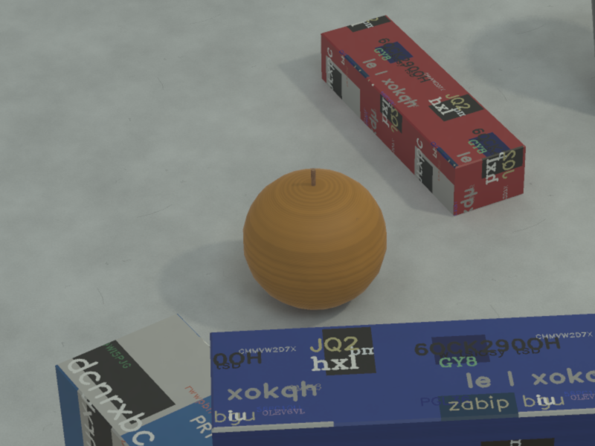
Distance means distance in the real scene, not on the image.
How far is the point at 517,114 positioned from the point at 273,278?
0.258 m

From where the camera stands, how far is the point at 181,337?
2.813ft

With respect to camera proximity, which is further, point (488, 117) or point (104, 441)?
point (488, 117)

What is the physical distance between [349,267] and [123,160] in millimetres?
219

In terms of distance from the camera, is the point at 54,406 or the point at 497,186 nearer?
the point at 54,406

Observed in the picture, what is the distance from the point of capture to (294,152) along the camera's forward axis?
1238 mm

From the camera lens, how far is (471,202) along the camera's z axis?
118.1 centimetres

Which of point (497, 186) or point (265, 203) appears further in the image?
point (497, 186)

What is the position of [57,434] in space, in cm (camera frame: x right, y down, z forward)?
(-12.4, 10.9, 103.8)

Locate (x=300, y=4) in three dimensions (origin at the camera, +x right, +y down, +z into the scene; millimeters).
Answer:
(2, -151, 1382)

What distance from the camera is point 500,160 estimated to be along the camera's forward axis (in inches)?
46.17

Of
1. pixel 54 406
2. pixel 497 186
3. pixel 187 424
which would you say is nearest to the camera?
pixel 187 424

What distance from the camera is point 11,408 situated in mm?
1055

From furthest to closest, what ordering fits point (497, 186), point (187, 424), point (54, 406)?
1. point (497, 186)
2. point (54, 406)
3. point (187, 424)

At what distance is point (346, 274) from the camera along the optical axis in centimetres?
107.5

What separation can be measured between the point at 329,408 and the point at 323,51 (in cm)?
66.9

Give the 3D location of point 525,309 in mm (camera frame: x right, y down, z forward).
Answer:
(126, 48, 1110)

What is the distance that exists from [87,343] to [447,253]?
214 mm

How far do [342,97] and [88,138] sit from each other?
0.536 ft

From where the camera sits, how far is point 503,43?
4.378 feet

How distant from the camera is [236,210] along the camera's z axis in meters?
1.191

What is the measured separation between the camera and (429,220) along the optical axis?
3.866 feet

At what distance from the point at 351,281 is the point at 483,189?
0.451 ft
